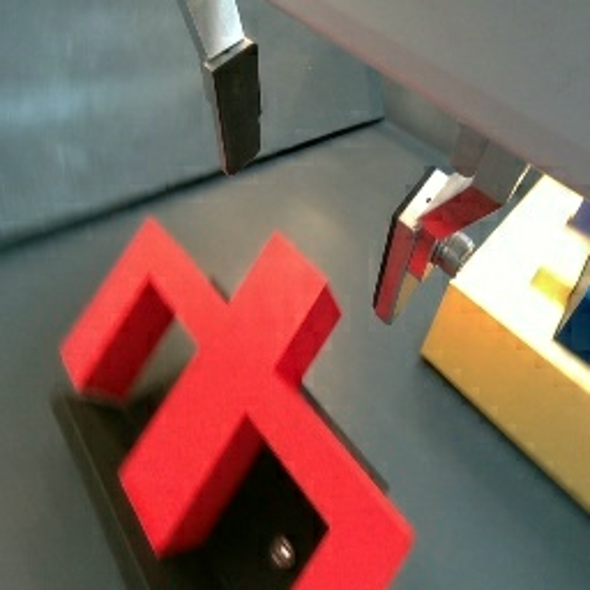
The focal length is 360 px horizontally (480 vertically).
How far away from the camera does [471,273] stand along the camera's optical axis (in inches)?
9.13

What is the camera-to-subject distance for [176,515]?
13.3cm

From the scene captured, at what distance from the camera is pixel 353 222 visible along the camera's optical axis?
13.96 inches

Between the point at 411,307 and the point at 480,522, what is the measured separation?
129 millimetres

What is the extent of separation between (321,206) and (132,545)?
0.287 metres

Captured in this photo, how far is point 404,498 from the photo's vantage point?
0.635ft

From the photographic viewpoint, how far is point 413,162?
0.467 m

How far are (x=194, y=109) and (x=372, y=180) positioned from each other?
0.203 m

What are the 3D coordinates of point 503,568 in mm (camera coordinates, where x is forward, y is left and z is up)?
(180, -109, -104)

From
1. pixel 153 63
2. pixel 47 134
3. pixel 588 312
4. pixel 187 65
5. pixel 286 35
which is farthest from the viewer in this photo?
pixel 286 35

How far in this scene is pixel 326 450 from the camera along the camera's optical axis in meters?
0.121

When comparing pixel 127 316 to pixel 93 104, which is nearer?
pixel 127 316

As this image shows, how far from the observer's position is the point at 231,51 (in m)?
0.139

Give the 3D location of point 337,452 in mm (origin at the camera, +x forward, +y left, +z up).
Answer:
(119, -16, -40)

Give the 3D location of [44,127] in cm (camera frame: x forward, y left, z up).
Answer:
(27.2, 18.6, 9.6)

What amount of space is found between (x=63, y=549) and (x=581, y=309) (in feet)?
0.887

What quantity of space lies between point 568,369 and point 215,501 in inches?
7.48

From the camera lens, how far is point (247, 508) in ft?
0.559

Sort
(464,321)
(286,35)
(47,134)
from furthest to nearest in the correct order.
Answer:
1. (286,35)
2. (47,134)
3. (464,321)

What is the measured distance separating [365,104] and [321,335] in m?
0.428

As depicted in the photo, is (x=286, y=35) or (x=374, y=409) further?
(x=286, y=35)

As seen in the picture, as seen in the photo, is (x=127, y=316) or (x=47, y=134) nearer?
(x=127, y=316)

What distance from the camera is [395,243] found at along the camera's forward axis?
0.110 metres
